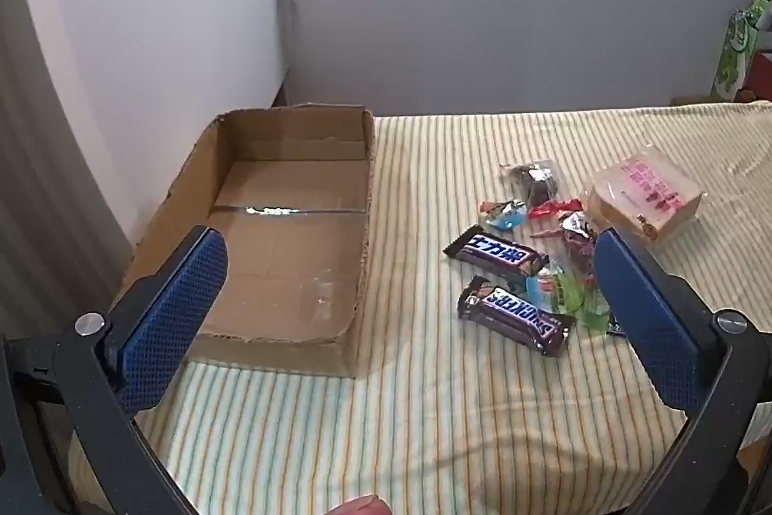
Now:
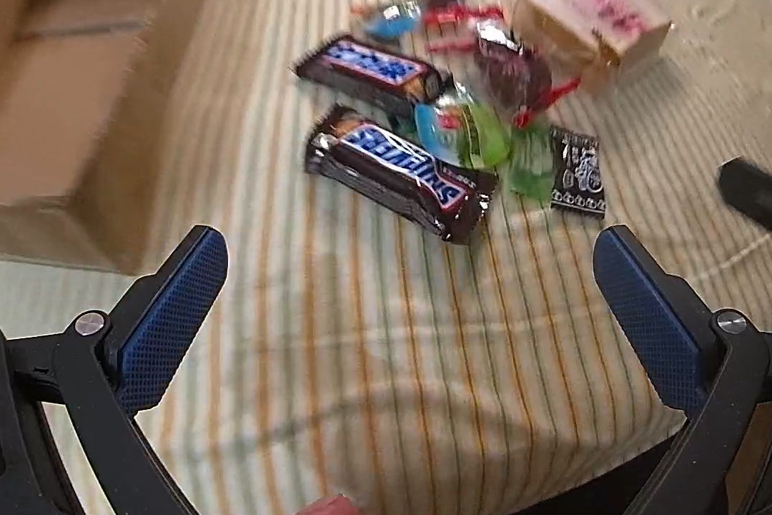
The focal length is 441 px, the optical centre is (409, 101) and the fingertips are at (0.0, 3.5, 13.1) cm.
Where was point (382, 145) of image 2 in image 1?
[507, 303]
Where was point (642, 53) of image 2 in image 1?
[678, 223]
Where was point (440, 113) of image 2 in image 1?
[541, 281]
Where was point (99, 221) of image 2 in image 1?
[350, 351]
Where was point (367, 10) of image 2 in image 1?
[490, 208]
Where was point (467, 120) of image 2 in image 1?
[557, 284]
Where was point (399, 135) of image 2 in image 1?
[515, 295]
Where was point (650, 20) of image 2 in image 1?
[684, 197]
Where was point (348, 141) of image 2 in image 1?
[487, 300]
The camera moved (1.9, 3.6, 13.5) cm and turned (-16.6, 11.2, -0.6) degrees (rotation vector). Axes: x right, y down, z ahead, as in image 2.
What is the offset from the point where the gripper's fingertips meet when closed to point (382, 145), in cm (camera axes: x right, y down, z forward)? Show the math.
Same point in image 1: (507, 303)
Lens distortion: too large to triangulate
Estimated depth ≈ 18.2 cm
Right of the camera = (x - centre x) · depth / focal length = (382 - 409) · 18.2 / 441 = -1.1 cm
Down from the camera = (y - centre y) · depth / focal length = (145 - 101) · 18.2 / 441 = 1.8 cm
From the fingertips = (right, down, depth) - fingertips = (-1.1, 1.8, 18.2) - (0.0, 3.5, 13.1) = (-1.1, -1.7, 5.1) cm
Would the fingertips close on that exact spot? no
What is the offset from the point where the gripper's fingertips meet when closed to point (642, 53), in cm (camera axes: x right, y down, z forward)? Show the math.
Same point in image 1: (678, 223)
Lens distortion: too large to triangulate
Estimated depth ≈ 26.2 cm
Right of the camera ≈ 15.5 cm
Down from the camera ≈ -3.2 cm
From the fingertips = (right, down, depth) - fingertips = (15.5, -3.2, 26.2) - (0.0, 3.5, 13.1) = (15.5, -6.7, 13.1) cm
Would the fingertips close on that exact spot? no
